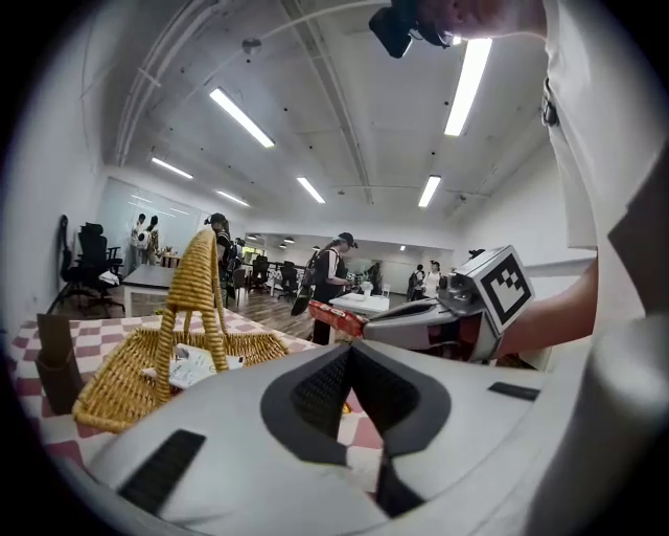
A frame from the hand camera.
Let me check the distance from the spot at pixel column 299, row 184 to the spot at pixel column 430, row 239. Measure in metres. 4.40
Work out how far the spot at pixel column 297, row 319 is from the camera's viewpoint. Measure in metres. 2.76
Camera-to-spot at pixel column 404, row 223 range in metres? 4.61
What's the distance from my viewpoint to the spot at pixel column 299, row 184 in metres? 4.56
Okay, the spot at pixel column 467, row 243 versus the spot at pixel column 430, row 239: which one's closer to the camera? spot at pixel column 467, row 243
Identify whichever of the spot at pixel column 473, row 206 and the spot at pixel column 487, row 216 lies farther from the camera. spot at pixel column 473, row 206
